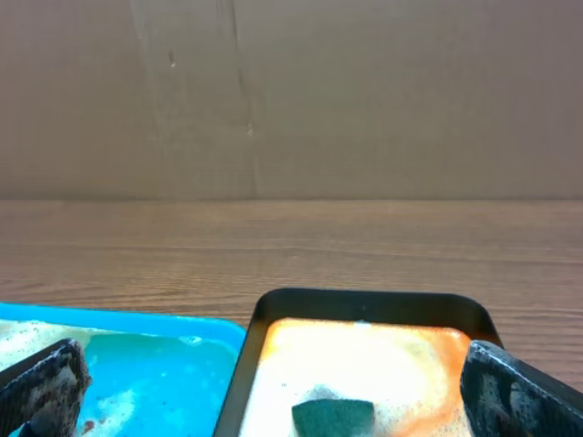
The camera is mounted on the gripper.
Find the depth of the surface at (324, 404).
25.6 centimetres

What's the as-the-crow-flies distance from the surface at (320, 318) to the surface at (204, 418)?
13.0 centimetres

Where in the image can you see a sponge?
(332, 416)

